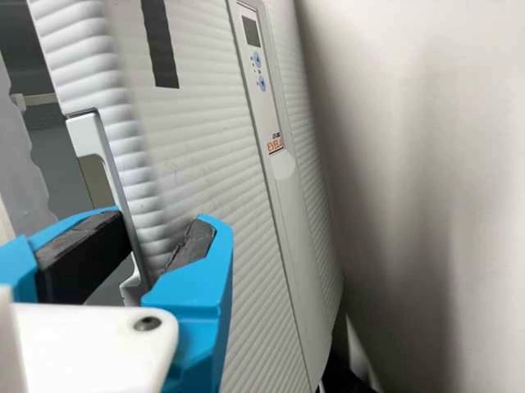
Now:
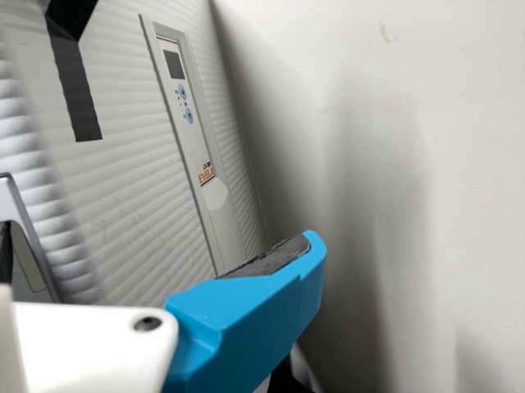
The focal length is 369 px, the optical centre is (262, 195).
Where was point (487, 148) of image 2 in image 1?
out of view
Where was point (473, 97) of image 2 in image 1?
out of view
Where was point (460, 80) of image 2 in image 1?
out of view
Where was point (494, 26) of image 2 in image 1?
out of view
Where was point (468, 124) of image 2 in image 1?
out of view
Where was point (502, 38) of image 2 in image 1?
out of view
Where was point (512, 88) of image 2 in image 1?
out of view
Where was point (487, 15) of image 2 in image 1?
out of view
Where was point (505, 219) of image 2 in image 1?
out of view
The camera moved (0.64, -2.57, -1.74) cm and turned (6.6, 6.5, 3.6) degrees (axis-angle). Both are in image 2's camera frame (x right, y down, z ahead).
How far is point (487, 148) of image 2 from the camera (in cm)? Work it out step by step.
In image 1: out of view, so can't triangulate
Depth by eye ~ 30.3 cm
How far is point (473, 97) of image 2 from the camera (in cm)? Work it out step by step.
In image 1: out of view, so can't triangulate
Depth by eye ~ 29.4 cm
